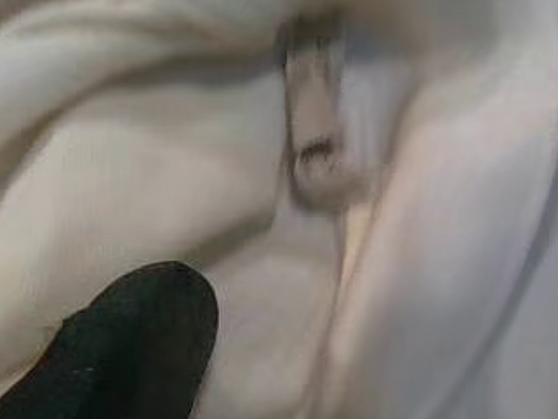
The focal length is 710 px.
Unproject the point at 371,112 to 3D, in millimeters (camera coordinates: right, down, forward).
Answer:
(16, -17, 125)

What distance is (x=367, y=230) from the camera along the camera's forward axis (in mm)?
122

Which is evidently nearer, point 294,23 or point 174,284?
point 174,284

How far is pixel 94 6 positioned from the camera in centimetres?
11.4

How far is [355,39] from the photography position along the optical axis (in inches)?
4.86

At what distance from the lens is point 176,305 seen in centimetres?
9.2

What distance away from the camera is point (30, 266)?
4.22 inches

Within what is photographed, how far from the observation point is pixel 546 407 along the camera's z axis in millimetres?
109

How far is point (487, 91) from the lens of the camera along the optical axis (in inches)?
4.72

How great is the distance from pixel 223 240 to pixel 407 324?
33mm

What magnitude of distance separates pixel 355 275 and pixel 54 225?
4.7 cm

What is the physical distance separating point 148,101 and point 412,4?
46 millimetres

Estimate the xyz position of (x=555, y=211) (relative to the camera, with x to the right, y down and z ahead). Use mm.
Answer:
(49, 0, 121)

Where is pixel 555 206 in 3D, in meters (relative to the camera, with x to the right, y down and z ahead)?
(0.050, -0.001, 0.122)

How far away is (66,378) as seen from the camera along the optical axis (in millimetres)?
72

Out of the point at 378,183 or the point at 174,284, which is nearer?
the point at 174,284

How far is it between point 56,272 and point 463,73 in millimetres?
74

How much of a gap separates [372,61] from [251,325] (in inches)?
1.99

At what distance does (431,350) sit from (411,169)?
3.1cm

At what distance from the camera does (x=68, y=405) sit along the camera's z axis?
0.068m
